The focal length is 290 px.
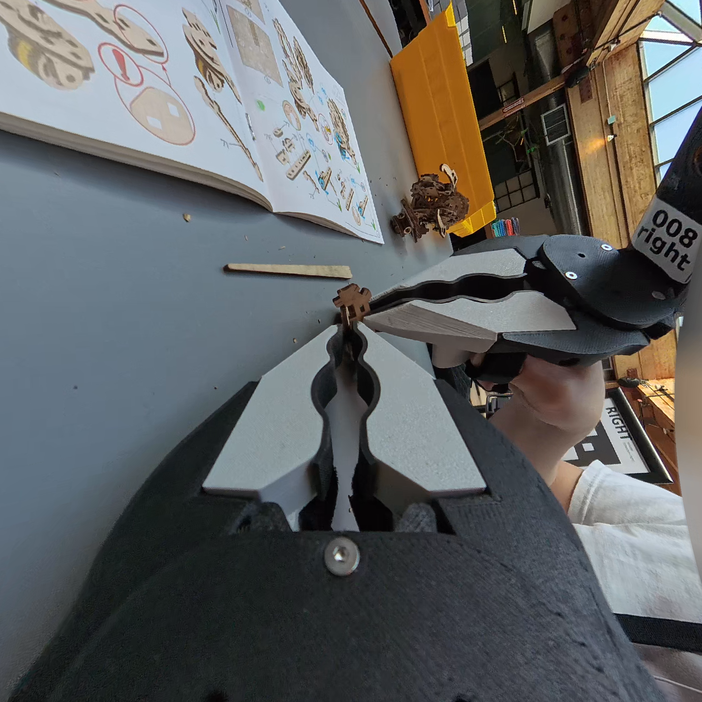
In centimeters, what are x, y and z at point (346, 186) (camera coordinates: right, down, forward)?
(-0.4, -12.9, 23.0)

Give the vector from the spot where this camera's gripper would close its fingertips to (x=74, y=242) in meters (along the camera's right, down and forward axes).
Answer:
(-0.071, -0.014, -0.076)

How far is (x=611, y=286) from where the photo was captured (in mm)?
156

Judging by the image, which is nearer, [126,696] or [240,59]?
[126,696]

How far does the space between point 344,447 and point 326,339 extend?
0.07 m

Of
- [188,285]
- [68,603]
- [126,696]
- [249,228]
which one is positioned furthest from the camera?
[249,228]

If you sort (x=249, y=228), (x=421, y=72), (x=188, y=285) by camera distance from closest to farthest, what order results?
1. (x=188, y=285)
2. (x=249, y=228)
3. (x=421, y=72)

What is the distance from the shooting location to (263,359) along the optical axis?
124 mm

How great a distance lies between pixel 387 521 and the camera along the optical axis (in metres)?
0.16

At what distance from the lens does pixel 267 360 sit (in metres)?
0.13

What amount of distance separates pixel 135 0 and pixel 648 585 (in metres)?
0.44

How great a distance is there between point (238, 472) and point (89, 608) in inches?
1.16

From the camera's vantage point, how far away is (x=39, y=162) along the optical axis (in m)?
0.07

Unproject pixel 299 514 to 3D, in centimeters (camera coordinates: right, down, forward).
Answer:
(-2.2, 7.0, 12.5)

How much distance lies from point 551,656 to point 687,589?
0.32 m

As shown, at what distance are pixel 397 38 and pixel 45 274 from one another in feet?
2.76

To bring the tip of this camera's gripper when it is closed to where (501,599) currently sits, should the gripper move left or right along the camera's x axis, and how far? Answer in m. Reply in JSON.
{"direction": "right", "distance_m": 0.024}

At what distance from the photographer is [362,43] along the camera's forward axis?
35.7 cm

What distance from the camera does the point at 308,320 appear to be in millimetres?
156

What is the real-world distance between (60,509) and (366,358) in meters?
0.09

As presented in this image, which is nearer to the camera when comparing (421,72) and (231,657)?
(231,657)

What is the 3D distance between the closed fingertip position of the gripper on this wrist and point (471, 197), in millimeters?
437

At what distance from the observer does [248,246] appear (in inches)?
5.10

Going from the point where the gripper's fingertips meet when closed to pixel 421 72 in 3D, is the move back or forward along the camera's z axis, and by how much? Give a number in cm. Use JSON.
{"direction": "forward", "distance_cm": 30.9}

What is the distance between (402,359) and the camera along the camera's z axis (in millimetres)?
105

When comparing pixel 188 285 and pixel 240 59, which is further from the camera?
pixel 240 59

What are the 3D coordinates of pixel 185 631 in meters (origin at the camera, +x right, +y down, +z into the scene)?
(-0.024, 0.040, 0.042)
